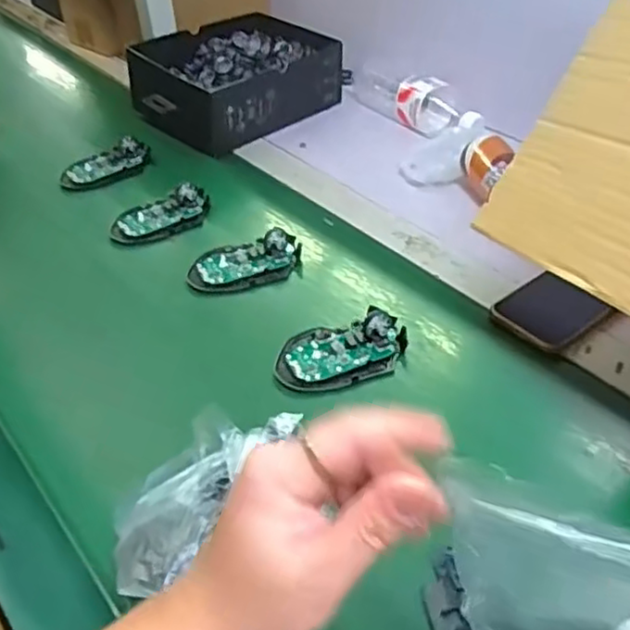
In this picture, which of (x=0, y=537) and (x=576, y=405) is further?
(x=576, y=405)

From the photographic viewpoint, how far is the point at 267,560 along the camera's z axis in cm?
28.1

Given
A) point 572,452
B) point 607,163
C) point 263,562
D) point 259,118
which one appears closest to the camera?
point 263,562

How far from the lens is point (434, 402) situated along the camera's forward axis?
56.5cm

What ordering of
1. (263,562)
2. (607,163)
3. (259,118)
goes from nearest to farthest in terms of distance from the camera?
(263,562), (607,163), (259,118)

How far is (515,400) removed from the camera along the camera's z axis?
567 mm

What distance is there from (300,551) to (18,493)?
0.308 metres

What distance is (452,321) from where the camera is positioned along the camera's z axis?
2.006ft

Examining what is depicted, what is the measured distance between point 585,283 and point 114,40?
0.937 meters

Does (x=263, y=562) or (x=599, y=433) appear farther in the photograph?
(x=599, y=433)

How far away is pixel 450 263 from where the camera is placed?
67.7cm

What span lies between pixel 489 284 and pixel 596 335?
0.346 ft

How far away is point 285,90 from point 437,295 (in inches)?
15.58

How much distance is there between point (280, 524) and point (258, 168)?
631 millimetres

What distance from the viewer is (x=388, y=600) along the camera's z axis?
415 mm

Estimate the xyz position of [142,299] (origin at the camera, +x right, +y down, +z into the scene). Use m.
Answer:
(-0.167, -0.015, 0.666)

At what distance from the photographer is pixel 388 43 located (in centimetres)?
94.7

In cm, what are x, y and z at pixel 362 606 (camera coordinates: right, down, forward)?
(2.9, 17.6, 41.2)

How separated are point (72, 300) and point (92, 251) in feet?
0.277

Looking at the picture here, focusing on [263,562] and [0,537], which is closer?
[263,562]

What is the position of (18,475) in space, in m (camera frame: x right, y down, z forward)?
(-0.220, 0.120, 0.512)

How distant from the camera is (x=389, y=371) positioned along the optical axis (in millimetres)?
576

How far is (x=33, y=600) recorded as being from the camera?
45.2 cm
